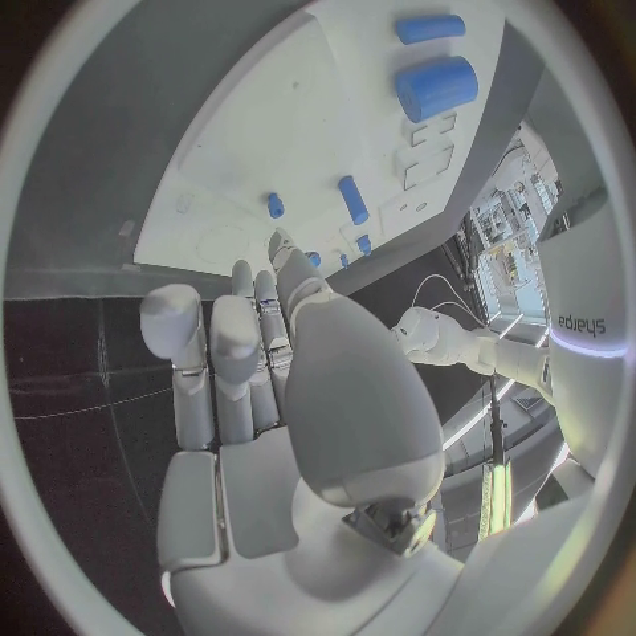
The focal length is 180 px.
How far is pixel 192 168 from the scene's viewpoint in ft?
0.285

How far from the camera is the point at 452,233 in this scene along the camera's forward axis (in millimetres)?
561

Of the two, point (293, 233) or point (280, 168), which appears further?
point (293, 233)

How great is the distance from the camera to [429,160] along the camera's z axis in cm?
14.3

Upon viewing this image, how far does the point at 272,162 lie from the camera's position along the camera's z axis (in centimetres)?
11.4

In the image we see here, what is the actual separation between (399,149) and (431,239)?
476 mm

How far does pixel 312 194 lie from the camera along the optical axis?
0.540ft

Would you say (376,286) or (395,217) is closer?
(395,217)

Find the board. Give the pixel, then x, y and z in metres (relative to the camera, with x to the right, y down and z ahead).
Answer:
[265,174], at (-0.036, -0.091, 0.121)

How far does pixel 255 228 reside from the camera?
18.9cm

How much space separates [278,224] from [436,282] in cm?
79.8

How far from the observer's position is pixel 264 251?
23.8 centimetres

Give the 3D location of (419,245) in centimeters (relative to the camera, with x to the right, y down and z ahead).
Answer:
(36.6, -19.6, 52.4)

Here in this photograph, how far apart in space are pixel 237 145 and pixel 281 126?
0.099 ft

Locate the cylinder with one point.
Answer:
(437, 86)

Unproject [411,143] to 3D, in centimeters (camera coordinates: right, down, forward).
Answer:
(9.7, -13.6, 12.6)

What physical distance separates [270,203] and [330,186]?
0.065 m

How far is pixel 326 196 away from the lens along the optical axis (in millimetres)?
176

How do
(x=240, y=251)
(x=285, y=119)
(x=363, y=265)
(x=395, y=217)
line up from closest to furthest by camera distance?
1. (x=285, y=119)
2. (x=240, y=251)
3. (x=395, y=217)
4. (x=363, y=265)
